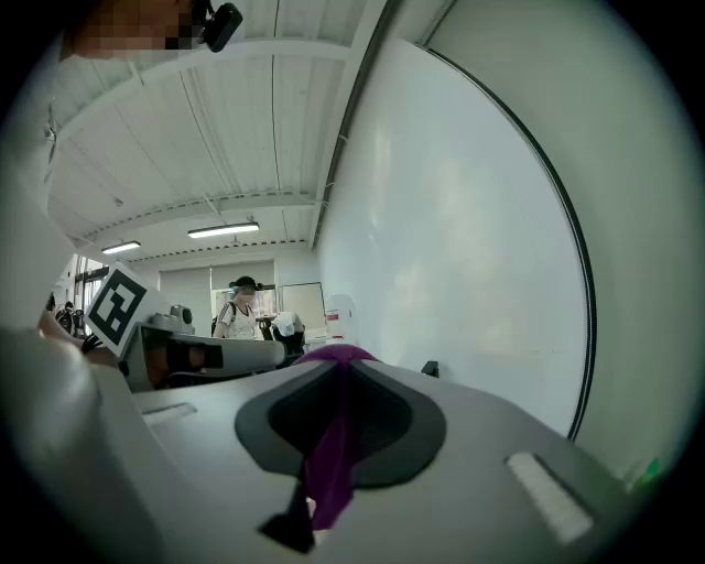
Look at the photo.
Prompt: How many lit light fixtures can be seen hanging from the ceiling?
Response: There are two lit light fixtures.

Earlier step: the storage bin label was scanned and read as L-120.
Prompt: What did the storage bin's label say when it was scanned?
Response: The label said L-120.

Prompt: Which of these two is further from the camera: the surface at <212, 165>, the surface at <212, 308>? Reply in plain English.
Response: The surface at <212, 308> sits farther back.

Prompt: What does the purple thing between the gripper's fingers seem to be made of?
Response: It seems to be made of soft fabric.

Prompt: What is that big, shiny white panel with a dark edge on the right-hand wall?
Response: A whiteboard

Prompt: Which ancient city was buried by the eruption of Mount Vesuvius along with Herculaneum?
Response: Pompeii

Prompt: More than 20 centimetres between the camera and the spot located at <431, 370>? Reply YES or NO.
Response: YES

